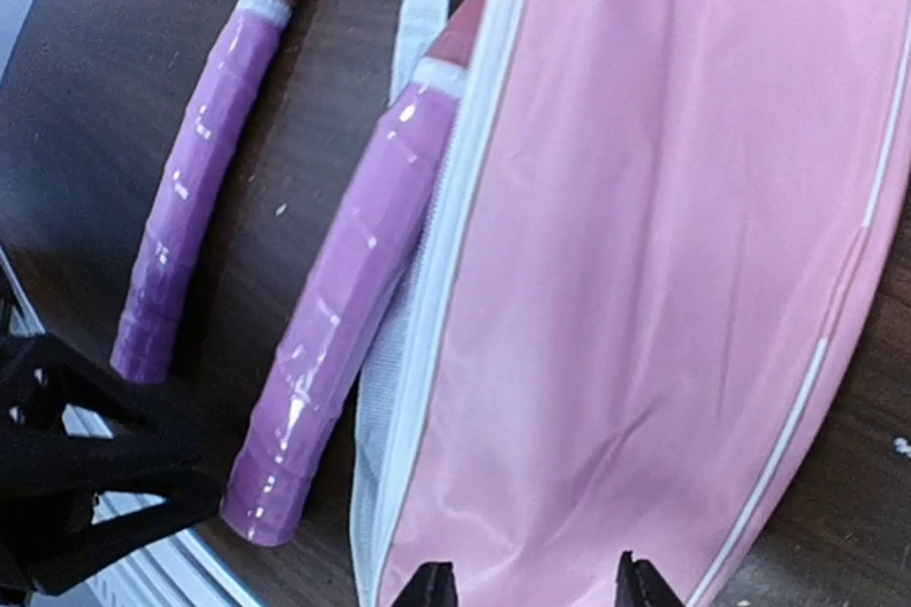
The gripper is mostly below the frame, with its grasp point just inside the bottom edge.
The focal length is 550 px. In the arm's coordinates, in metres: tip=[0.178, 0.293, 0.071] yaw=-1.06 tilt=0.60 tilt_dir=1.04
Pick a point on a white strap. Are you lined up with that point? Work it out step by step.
White strap: pixel (426, 0)
Spot straight below the gripper: (593, 513)
Offset right in the image ~ -0.054 m
Offset up in the image ~ 0.167 m
Image right, in the arm's axes = (cos(yaw), sin(yaw)) = (cos(-1.06), sin(-1.06)) = (0.489, -0.872)
Image up, in the arm's axes = (-sin(yaw), cos(yaw)) = (0.872, 0.489)
Move = offset right * image right + offset up * image up = -0.054 * (0.489, -0.872) + 0.167 * (0.872, 0.489) = (0.119, 0.129) m
Target = tip + move = (0.178, 0.293) + (0.119, 0.129) = (0.297, 0.422) m
Length of the move = sqrt(0.119**2 + 0.129**2) = 0.176 m
Lined up (within 0.02 m)? 0.176 >= 0.02, so no
